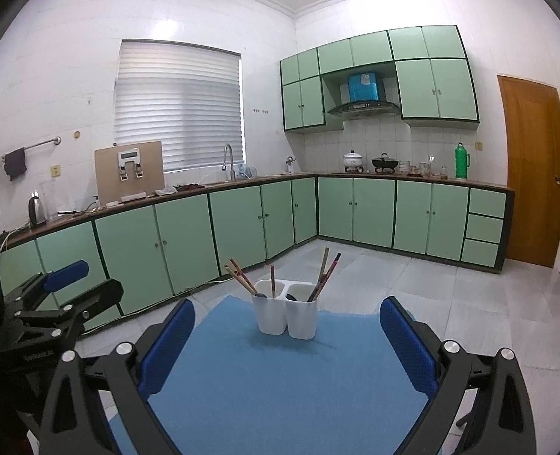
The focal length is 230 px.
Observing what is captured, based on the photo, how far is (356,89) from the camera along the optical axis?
220.3 cm

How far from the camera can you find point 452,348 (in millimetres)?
63

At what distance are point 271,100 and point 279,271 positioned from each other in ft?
7.042

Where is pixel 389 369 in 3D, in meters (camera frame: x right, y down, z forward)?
(0.225, 0.293, 0.370)

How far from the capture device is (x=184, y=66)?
5.804 ft

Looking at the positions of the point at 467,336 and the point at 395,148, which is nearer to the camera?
the point at 467,336

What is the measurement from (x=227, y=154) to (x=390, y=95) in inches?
80.63

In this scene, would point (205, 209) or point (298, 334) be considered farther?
point (205, 209)

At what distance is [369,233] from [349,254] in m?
0.329

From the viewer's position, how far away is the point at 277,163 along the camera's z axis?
2.906 metres

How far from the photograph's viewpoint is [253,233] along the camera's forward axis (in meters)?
2.019

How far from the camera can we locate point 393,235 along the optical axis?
2135 millimetres

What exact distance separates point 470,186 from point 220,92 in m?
2.635

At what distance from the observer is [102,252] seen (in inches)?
44.79

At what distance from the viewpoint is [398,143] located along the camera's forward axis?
7.630ft

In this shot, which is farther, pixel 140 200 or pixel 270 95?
pixel 270 95

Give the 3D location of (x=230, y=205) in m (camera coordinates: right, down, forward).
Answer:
(-0.398, -0.176, 1.816)

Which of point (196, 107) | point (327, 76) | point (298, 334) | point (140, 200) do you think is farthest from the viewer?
point (327, 76)

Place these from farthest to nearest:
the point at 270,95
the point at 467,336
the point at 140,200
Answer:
1. the point at 270,95
2. the point at 140,200
3. the point at 467,336

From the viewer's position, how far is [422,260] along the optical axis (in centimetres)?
193.9

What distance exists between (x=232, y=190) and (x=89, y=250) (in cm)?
117.3

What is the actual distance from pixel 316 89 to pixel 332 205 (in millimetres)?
1443

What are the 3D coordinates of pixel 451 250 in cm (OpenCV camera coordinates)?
(159.7, 20.3, 171.2)
